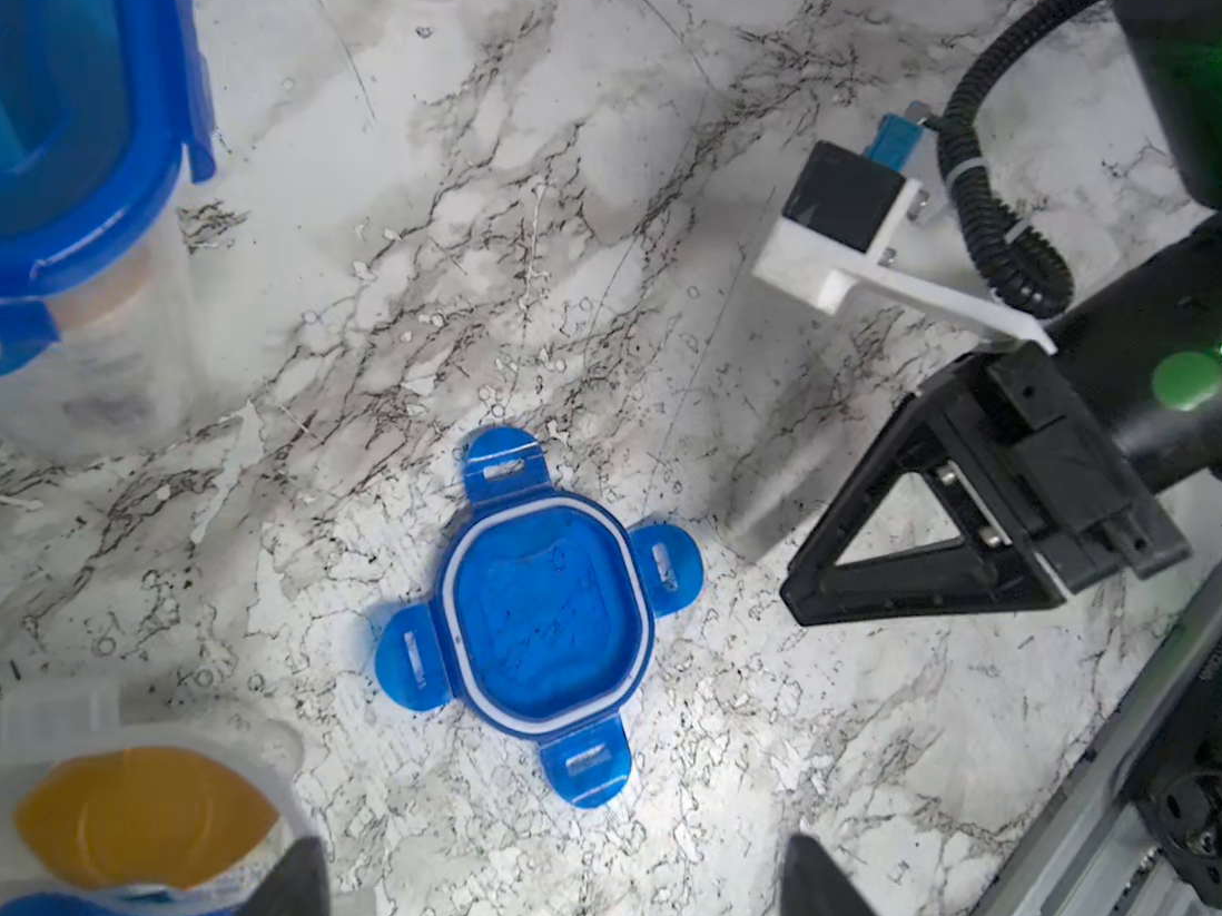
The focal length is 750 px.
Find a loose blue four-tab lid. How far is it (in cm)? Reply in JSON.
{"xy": [539, 624], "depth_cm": 27.1}
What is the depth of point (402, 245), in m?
0.284
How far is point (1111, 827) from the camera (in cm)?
34.7
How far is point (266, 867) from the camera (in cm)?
13.2
